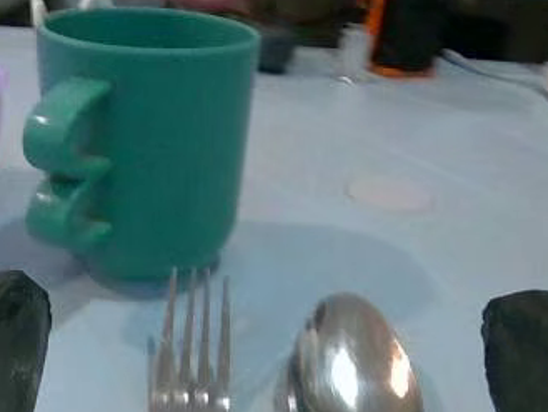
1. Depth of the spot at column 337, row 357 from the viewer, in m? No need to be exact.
Around 0.20 metres
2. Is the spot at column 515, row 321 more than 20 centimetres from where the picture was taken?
No
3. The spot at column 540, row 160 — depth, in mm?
Around 454 millimetres
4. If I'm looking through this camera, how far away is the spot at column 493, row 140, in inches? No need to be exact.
Around 19 inches
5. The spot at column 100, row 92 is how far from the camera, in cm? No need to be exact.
Around 21 centimetres
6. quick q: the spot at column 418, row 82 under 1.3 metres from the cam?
Yes
